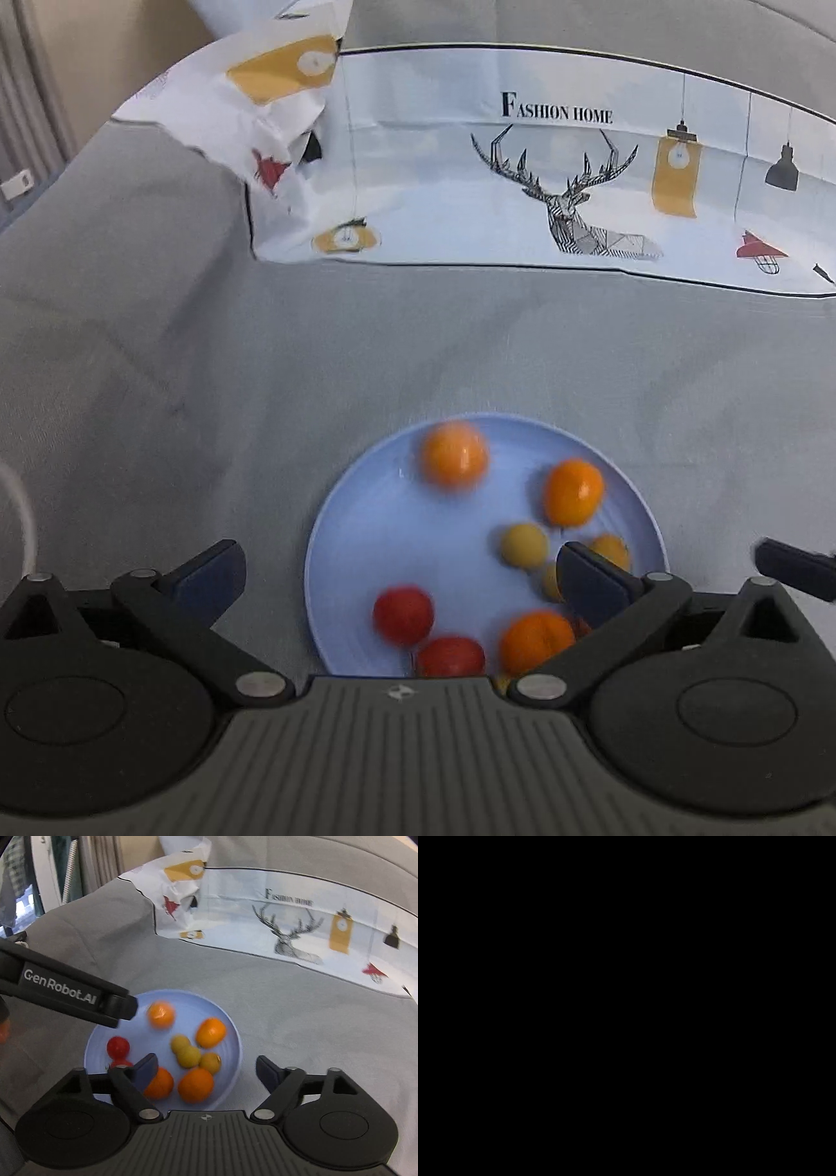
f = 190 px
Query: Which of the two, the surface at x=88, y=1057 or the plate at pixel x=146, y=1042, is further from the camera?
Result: plate at pixel x=146, y=1042
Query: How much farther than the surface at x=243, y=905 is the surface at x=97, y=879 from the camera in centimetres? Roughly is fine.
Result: 11
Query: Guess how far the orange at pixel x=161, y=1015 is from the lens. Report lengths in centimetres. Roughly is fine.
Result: 24
